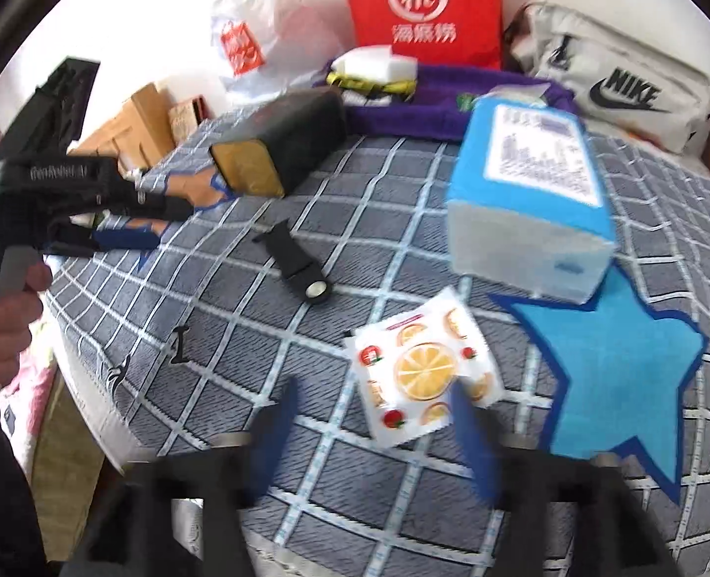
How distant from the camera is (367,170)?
0.255m

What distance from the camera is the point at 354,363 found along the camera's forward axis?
0.496ft

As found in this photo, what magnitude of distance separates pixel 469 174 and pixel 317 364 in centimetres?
12.5

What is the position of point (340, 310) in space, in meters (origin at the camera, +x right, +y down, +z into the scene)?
(-0.008, 0.012, 0.172)

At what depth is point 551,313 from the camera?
0.141 metres

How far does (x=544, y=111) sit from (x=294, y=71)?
1.301 feet

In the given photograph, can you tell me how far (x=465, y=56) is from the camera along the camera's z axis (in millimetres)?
333

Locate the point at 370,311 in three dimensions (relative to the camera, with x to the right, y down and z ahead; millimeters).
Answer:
(9, 13, 167)

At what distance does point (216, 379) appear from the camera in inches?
6.37

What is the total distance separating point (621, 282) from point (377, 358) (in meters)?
0.166

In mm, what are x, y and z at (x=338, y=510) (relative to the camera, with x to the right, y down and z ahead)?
(-9, 96, 108)

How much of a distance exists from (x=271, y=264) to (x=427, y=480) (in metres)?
0.164

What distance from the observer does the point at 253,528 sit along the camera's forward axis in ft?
0.346

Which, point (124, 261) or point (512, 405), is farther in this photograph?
point (124, 261)

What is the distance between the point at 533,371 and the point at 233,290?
18.8 centimetres

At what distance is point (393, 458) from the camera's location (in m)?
0.120

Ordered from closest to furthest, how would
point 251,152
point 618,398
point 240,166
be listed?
point 618,398, point 251,152, point 240,166

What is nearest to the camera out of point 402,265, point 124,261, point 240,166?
point 402,265

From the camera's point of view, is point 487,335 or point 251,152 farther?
point 251,152

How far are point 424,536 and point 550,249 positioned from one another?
14.4 centimetres

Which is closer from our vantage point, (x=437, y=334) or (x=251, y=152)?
(x=437, y=334)

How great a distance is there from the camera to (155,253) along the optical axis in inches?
9.89

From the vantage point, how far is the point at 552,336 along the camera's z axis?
0.133 metres
